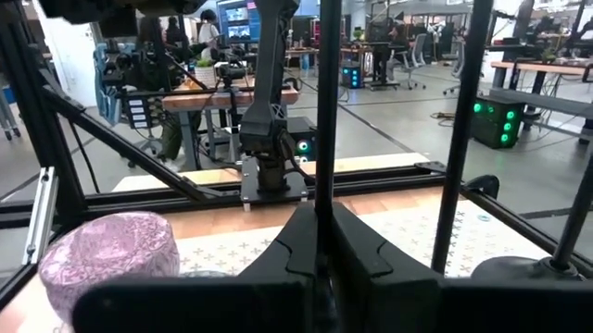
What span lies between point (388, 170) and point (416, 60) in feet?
19.009

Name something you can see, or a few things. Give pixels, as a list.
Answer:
- thin black stem [326,110]

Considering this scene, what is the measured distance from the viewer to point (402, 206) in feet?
1.795

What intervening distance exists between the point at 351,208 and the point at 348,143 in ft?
9.272

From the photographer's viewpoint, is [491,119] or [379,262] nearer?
[379,262]

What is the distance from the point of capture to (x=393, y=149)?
310.6 cm

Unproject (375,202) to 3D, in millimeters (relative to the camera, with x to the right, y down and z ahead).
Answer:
(151, 70, 568)

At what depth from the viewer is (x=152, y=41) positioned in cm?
172.2

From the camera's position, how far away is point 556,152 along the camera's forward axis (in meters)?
2.903

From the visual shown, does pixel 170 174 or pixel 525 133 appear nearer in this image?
pixel 170 174

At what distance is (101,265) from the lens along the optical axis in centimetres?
14.2

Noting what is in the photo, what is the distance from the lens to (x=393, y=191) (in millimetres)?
603

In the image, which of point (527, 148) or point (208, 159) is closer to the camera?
point (208, 159)

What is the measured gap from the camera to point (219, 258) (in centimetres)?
43.4

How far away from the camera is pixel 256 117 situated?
52.4 cm

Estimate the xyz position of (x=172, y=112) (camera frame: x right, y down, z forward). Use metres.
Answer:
(-0.745, -0.319, 1.822)

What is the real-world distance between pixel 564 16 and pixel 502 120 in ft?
4.547

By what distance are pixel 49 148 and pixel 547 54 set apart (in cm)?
411.0
